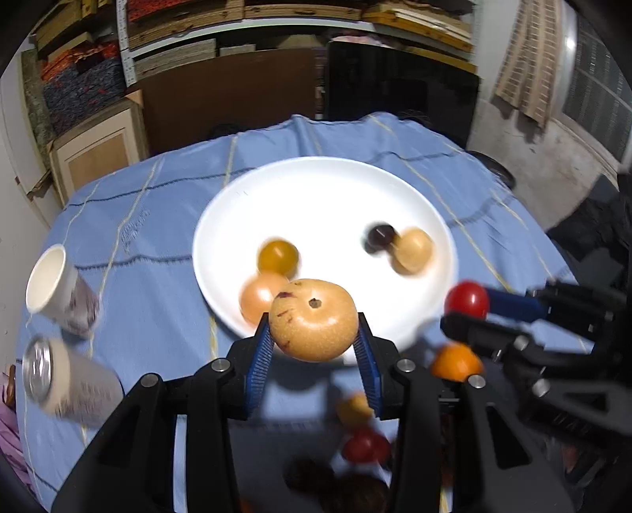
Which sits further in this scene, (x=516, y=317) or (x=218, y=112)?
(x=218, y=112)

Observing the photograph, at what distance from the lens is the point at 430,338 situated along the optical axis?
0.636 ft

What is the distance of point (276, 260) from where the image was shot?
196 mm

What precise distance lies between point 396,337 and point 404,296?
0.200ft

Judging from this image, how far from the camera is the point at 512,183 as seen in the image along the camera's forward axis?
0.97 metres

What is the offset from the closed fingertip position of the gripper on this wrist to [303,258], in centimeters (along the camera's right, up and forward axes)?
(-0.9, 3.7, 10.8)

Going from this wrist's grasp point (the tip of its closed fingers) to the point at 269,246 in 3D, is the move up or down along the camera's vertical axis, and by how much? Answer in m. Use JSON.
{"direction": "up", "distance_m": 0.046}

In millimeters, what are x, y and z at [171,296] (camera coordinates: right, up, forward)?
(-139, -36, 209)

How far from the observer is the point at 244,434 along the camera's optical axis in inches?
5.58

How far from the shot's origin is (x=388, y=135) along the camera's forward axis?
15.93 inches

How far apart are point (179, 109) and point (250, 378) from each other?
47.18 inches

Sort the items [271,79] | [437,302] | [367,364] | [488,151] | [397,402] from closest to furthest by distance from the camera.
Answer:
[397,402] < [367,364] < [437,302] < [271,79] < [488,151]

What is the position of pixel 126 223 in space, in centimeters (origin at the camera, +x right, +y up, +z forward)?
(-26.9, 5.2, 27.4)

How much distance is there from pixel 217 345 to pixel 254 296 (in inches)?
2.32

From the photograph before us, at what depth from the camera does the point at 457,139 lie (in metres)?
1.21

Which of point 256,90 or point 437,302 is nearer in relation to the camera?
point 437,302

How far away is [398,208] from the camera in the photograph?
0.912ft

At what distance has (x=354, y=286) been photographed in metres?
0.22

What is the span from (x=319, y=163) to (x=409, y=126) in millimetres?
345

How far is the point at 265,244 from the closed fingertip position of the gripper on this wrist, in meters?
0.10

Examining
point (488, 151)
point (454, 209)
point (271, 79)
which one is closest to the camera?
point (454, 209)

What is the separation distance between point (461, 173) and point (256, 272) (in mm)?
391

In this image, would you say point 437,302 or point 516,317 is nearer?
point 516,317

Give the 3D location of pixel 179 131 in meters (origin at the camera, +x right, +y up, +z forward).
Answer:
(-0.624, 0.603, 0.899)

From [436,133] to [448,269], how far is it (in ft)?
1.46

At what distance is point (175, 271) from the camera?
0.23 meters

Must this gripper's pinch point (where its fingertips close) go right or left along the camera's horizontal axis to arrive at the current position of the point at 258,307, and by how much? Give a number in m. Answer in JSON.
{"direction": "left", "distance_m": 0.040}
